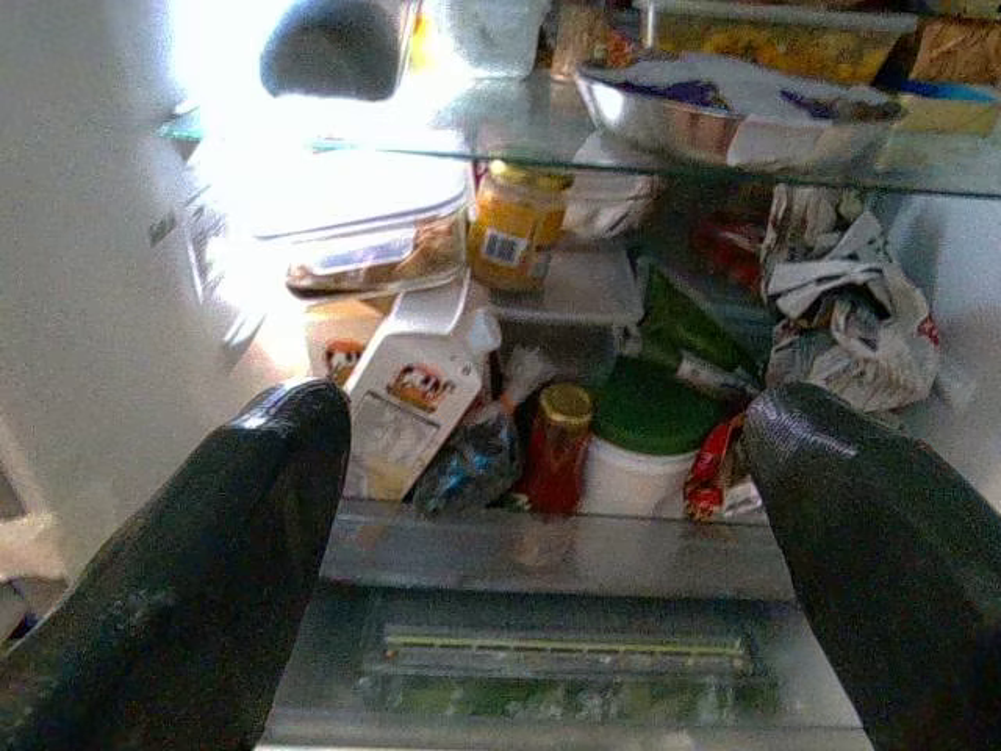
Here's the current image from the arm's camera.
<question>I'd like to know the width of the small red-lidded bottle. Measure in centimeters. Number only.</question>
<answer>3.9</answer>
